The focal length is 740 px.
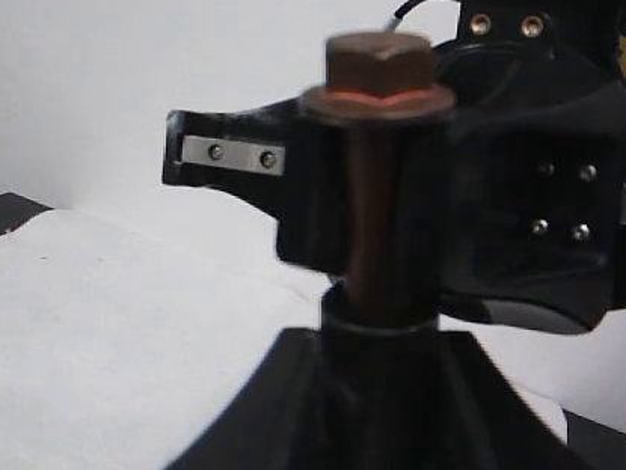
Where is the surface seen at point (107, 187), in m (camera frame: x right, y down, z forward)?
(-0.226, -0.054, 0.842)

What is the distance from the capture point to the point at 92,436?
54.5 centimetres

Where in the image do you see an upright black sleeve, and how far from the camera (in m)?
[373, 449], 0.107 m

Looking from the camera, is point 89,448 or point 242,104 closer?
point 89,448

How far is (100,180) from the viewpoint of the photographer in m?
0.84

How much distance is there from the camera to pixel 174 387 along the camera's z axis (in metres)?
0.62

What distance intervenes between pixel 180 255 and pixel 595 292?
73.9 cm

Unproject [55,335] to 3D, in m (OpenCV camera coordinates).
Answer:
(-0.214, 0.082, 0.650)

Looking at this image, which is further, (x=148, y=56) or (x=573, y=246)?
(x=148, y=56)

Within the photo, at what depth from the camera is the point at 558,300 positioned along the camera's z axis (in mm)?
148

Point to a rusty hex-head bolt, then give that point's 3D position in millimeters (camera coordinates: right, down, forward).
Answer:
(373, 133), at (7, -13, 91)

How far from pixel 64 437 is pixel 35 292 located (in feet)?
0.68

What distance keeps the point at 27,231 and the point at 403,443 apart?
0.78m

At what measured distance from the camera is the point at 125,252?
0.84 meters

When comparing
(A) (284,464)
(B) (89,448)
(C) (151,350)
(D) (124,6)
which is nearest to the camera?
(A) (284,464)

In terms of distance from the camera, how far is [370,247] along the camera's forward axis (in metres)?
0.10

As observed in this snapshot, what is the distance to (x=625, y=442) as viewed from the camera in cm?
75.0

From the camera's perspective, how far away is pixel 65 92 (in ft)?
2.66

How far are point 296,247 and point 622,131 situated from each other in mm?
72
